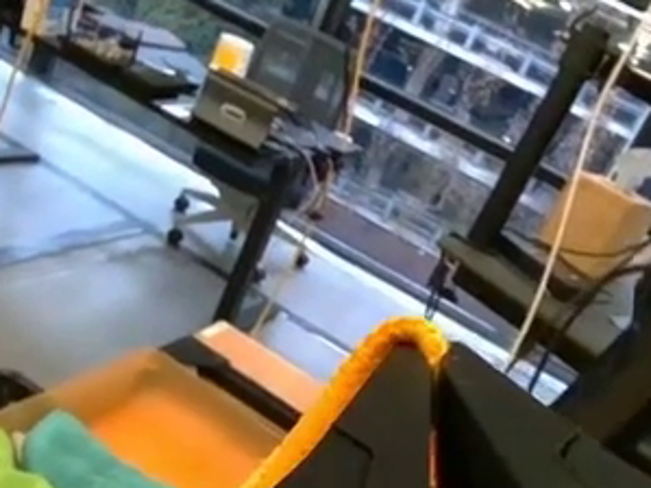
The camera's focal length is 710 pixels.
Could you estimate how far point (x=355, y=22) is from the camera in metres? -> 3.34
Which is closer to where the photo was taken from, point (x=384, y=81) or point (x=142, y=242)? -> point (x=142, y=242)
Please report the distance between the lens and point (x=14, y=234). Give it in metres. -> 2.57
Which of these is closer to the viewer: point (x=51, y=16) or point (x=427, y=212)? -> point (x=51, y=16)
